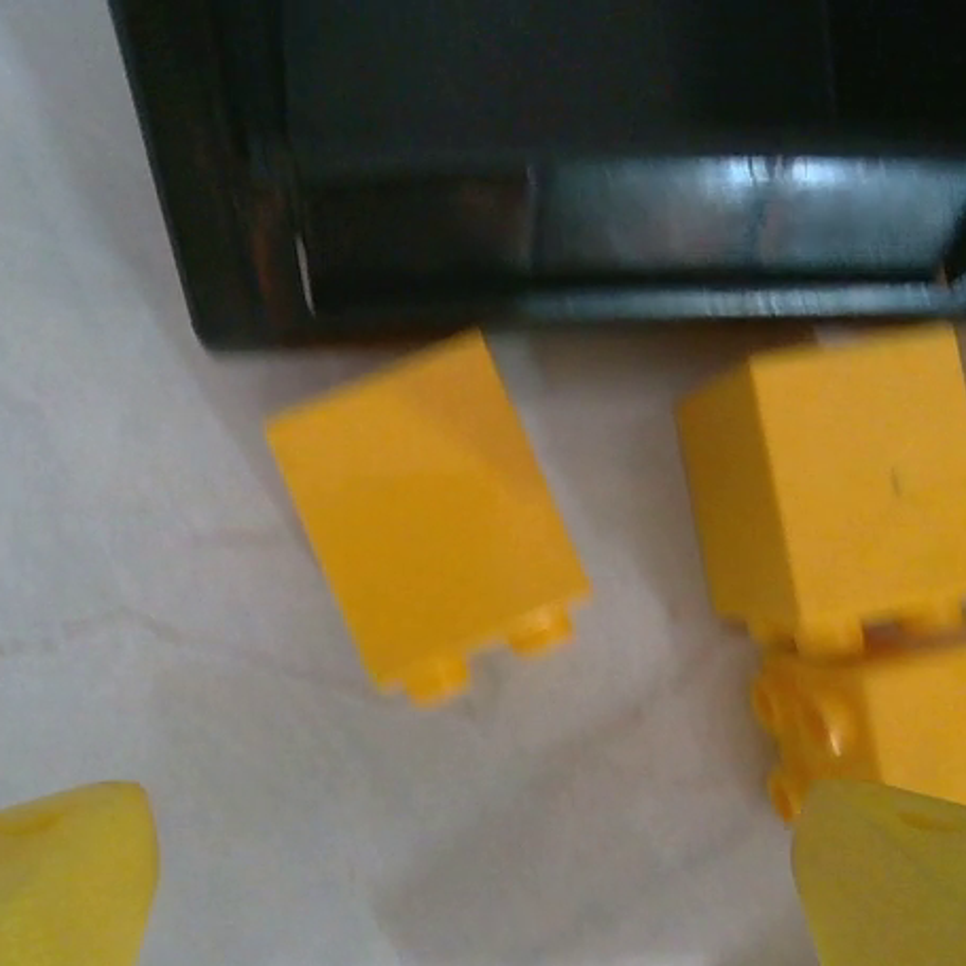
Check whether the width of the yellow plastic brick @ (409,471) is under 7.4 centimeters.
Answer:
yes
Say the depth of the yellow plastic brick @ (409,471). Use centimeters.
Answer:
Estimated at 10.9 centimeters.
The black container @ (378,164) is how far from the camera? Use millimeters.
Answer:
It's 97 millimeters away.
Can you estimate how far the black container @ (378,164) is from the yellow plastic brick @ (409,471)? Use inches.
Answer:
roughly 1.5 inches
